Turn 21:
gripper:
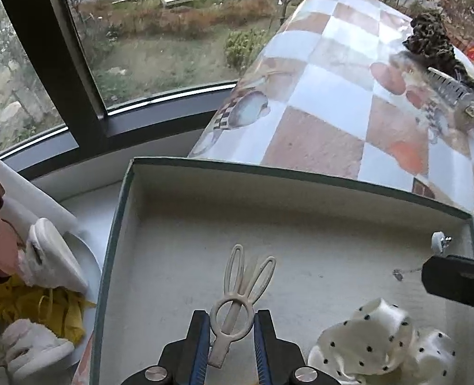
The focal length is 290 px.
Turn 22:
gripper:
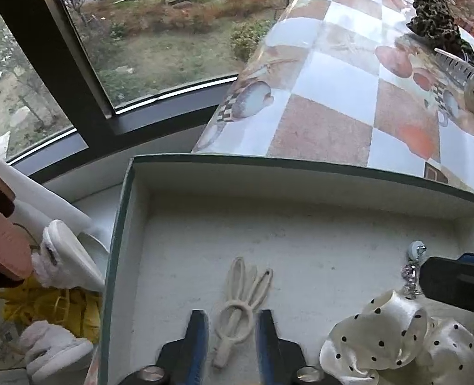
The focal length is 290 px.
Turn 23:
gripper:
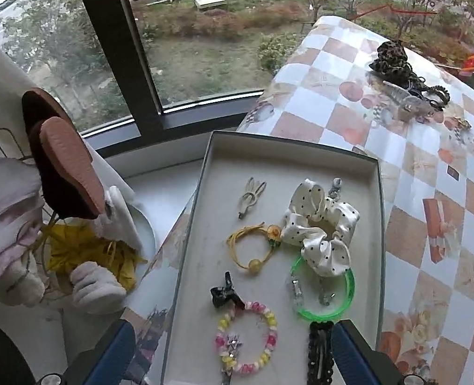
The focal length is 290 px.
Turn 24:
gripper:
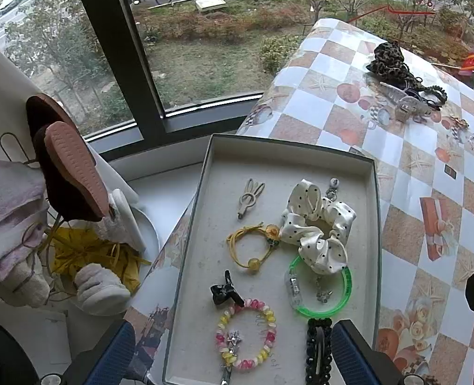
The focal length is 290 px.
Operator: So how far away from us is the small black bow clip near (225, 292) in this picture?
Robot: Roughly 0.279 metres.
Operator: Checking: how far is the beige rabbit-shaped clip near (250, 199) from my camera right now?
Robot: Roughly 0.347 metres.
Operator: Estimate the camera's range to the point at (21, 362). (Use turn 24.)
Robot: Roughly 0.441 metres.
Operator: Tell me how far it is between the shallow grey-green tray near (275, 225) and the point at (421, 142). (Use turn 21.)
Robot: Roughly 0.166 metres.
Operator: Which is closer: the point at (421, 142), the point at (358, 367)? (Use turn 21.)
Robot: The point at (358, 367).
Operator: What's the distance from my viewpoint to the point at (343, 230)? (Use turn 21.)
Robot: Roughly 0.163 metres.
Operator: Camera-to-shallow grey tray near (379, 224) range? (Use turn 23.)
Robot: Roughly 0.300 metres.
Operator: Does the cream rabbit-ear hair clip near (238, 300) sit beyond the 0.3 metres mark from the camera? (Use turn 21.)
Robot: No.
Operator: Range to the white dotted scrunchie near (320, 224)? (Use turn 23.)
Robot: Roughly 0.306 metres.
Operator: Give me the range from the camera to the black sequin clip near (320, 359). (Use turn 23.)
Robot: Roughly 0.250 metres.
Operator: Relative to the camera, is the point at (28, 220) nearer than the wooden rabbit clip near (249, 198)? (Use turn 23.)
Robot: No.
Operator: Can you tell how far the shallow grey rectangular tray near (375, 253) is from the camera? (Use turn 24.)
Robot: Roughly 0.295 metres.
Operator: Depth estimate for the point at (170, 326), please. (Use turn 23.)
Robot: Roughly 0.246 metres.
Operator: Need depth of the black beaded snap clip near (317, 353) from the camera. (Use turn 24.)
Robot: Roughly 0.258 metres.
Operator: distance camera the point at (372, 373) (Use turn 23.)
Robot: Roughly 0.070 metres.
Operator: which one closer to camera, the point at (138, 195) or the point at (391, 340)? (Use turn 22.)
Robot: The point at (391, 340).
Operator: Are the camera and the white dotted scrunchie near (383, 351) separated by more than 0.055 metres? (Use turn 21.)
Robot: Yes.
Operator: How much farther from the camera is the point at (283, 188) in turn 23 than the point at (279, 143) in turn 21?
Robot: 0.155 metres.
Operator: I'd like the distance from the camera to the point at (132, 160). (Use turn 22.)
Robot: Roughly 0.130 metres.
